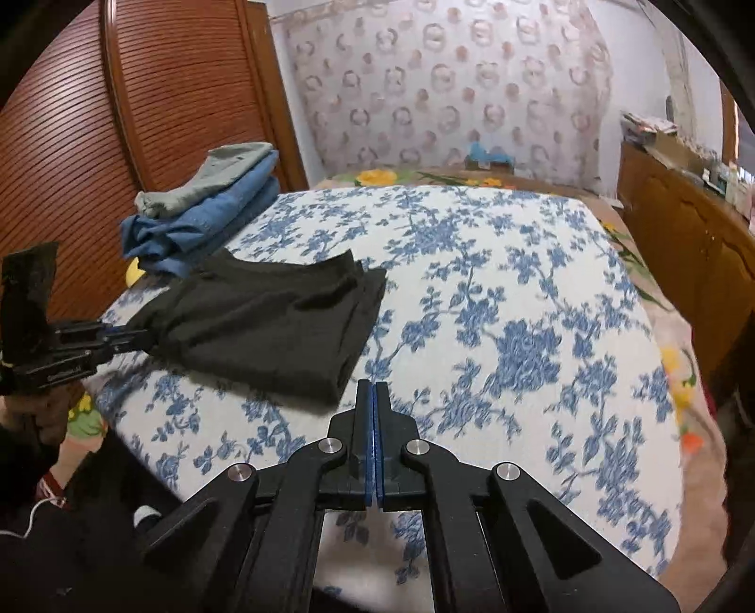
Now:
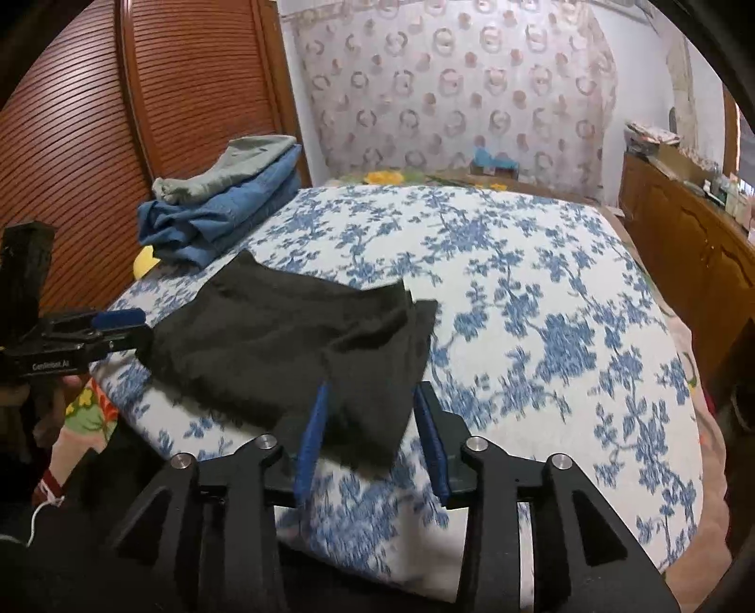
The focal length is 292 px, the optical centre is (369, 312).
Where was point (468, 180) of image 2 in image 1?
[462, 176]
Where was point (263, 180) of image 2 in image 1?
[237, 190]
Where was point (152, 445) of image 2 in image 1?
[127, 448]
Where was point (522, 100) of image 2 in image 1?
[515, 93]
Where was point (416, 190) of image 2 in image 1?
[390, 191]
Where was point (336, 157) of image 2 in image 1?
[331, 157]
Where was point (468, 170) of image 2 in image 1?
[462, 166]
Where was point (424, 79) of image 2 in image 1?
[416, 75]
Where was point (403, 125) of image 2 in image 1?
[397, 122]
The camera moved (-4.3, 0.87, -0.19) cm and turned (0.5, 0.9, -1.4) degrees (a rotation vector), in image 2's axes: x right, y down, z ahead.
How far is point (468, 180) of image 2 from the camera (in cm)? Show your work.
Match in image 1: (462, 176)
Lens distortion: too large to triangulate
Estimated depth ≈ 125.4 cm
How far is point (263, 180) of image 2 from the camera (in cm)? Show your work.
Match in image 1: (237, 190)
Lens distortion: too large to triangulate
Estimated depth ≈ 38.1 cm
